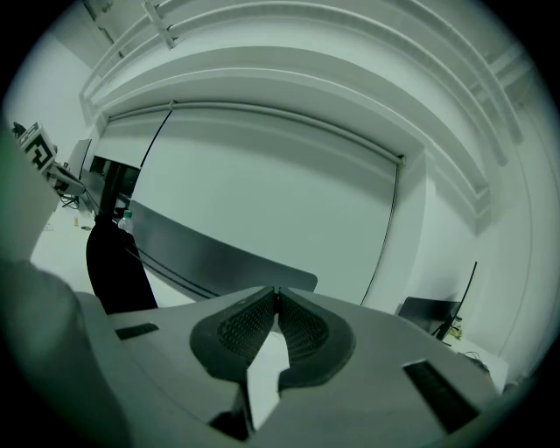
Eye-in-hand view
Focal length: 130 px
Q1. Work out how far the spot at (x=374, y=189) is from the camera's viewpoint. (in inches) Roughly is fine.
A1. Looks like 25 in.

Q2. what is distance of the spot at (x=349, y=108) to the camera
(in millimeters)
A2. It's roughly 495 mm from the lens.

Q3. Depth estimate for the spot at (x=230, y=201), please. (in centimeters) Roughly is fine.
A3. Approximately 65 cm.

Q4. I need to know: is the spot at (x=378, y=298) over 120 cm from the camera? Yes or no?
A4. No.

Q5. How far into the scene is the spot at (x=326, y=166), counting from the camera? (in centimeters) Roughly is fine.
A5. I'd say 64 cm.

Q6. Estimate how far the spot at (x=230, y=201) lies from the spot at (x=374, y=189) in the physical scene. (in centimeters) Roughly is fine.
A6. Straight line: 79 cm.

